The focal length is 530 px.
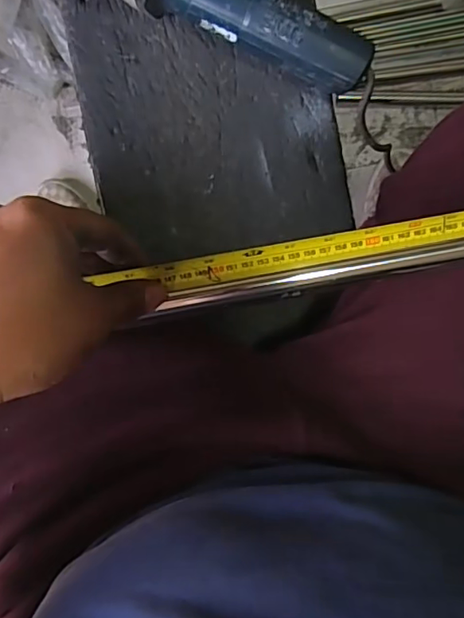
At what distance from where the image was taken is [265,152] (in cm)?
53.7

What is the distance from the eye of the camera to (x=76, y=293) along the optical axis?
0.870ft

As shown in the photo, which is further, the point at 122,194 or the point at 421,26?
the point at 421,26

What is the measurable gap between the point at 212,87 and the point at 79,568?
438mm

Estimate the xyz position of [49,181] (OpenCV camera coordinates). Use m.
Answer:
(-0.310, -0.217, 0.904)

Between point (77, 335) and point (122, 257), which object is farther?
point (122, 257)

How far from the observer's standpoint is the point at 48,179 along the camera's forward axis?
0.905 meters

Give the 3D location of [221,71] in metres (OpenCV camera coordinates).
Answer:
(-0.010, -0.237, 0.528)

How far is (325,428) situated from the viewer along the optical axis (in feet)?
1.239

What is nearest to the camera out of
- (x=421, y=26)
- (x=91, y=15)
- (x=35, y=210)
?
(x=35, y=210)

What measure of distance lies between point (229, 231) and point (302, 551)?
0.344 metres

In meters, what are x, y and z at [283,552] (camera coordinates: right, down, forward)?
(0.027, 0.125, 0.275)

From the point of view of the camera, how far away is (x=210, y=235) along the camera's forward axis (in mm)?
549

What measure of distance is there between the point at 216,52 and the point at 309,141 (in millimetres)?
126

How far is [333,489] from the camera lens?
12.26 inches

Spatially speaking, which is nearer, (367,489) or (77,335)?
(77,335)

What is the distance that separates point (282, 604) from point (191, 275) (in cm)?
18.9

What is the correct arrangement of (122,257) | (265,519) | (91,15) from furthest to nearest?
1. (91,15)
2. (122,257)
3. (265,519)

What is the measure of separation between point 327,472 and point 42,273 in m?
0.207

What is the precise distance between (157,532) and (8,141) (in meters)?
0.833

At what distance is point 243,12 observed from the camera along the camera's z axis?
0.463 m

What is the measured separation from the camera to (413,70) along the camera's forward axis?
0.897 m

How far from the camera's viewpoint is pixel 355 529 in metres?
0.283
